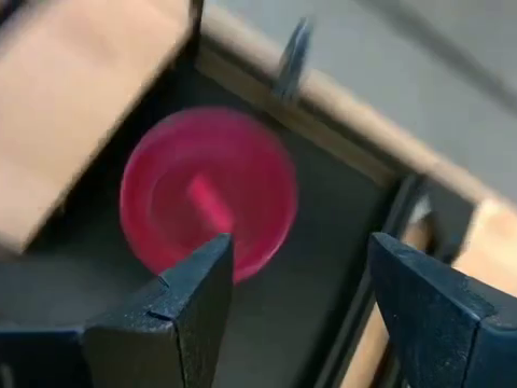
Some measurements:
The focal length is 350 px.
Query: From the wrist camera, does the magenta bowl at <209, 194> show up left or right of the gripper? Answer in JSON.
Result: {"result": "left"}
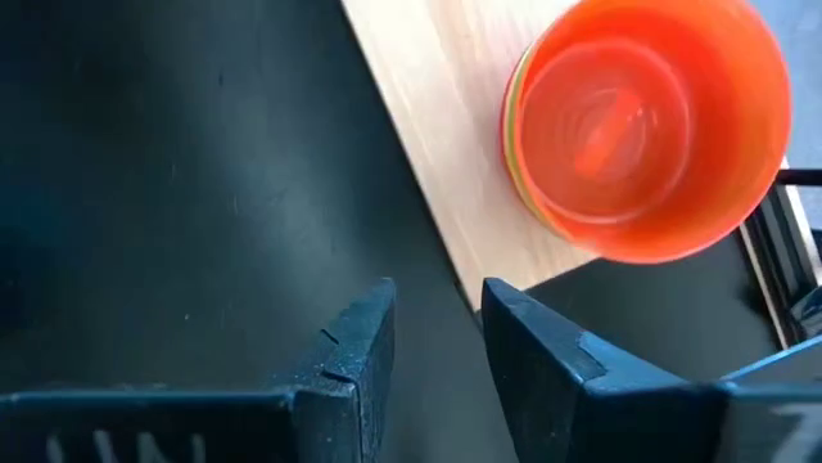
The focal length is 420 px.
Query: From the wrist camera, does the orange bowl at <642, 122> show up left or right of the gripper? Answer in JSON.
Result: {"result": "right"}
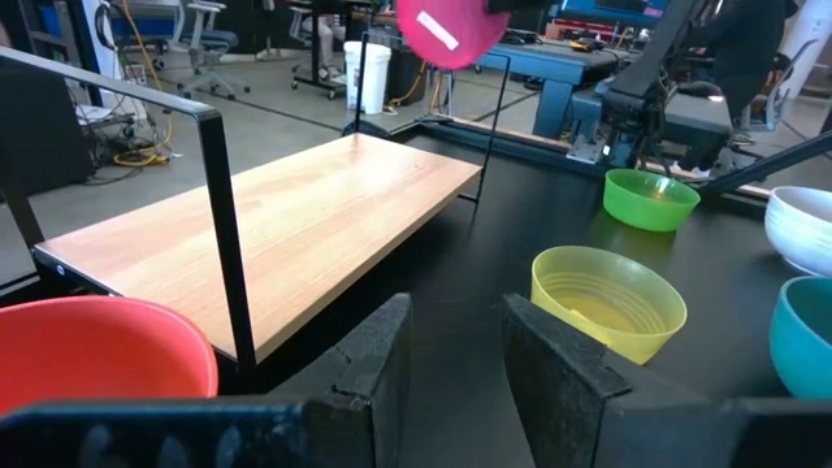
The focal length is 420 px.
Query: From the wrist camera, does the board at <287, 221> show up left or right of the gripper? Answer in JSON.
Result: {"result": "left"}
